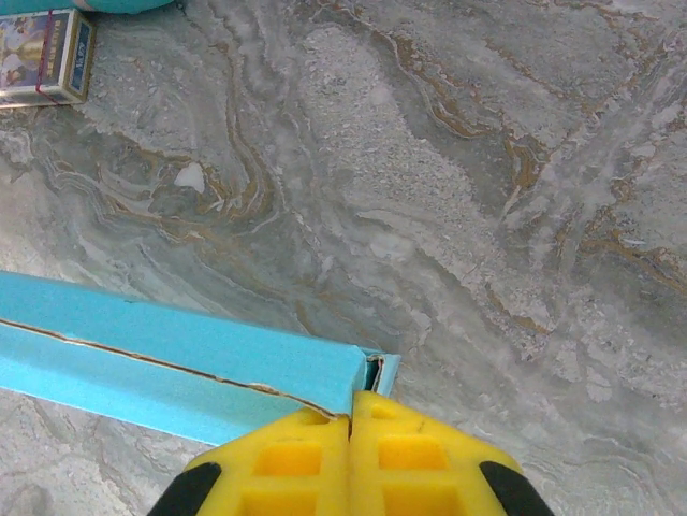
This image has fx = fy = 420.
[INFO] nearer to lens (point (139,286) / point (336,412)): point (336,412)
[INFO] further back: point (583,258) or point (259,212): point (259,212)
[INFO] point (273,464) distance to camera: 0.07 meters
